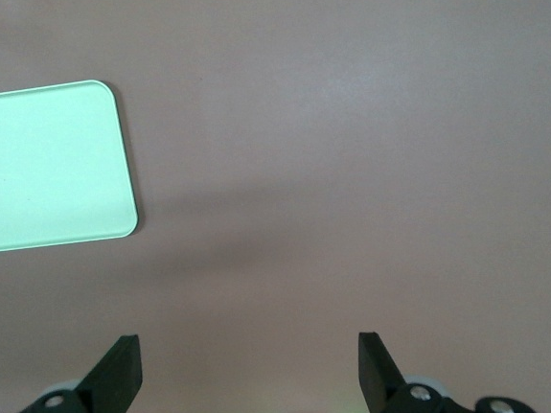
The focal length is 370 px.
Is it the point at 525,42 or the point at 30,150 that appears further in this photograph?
the point at 30,150

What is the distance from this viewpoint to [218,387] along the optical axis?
2.324 ft

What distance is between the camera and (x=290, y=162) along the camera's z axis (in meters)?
0.62

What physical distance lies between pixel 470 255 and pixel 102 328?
2.232 feet

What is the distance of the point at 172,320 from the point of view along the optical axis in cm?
68.4

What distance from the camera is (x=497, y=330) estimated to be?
66.1cm

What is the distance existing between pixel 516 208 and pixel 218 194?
0.50 metres

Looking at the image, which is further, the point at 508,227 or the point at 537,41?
the point at 508,227

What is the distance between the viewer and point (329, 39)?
0.57 metres

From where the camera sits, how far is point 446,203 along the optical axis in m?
0.62

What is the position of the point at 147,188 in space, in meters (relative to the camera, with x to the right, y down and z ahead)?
(-0.221, -0.031, 0.636)

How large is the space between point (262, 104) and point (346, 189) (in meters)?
0.20

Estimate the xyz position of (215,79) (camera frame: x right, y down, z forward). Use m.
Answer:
(-0.097, -0.205, 0.594)

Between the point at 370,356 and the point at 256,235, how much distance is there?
0.52m

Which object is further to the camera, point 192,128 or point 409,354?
point 409,354

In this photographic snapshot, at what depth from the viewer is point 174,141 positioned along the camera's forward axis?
0.62m

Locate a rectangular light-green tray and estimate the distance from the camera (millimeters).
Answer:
(42, 170), 633 millimeters

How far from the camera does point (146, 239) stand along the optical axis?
0.65 meters
